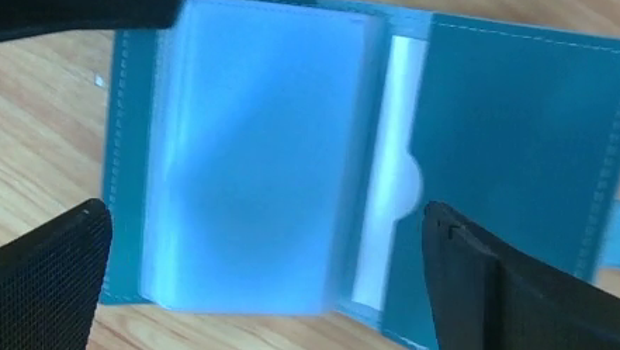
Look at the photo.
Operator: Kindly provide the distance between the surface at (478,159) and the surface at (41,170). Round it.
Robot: ~14 cm
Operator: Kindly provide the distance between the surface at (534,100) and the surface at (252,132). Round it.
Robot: ~8 cm
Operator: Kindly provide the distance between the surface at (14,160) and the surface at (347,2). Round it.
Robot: ~13 cm
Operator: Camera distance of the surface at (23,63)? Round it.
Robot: ~20 cm
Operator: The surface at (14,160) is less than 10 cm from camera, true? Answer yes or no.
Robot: no
